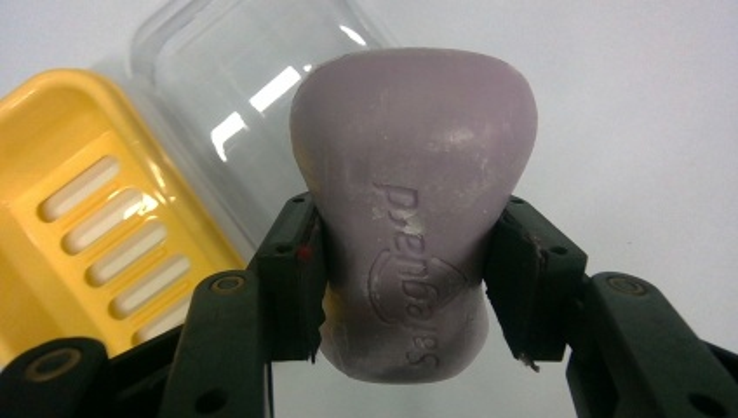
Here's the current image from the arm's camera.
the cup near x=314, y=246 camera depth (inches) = not in view
yellow soap dish (x, y) = x=77, y=218
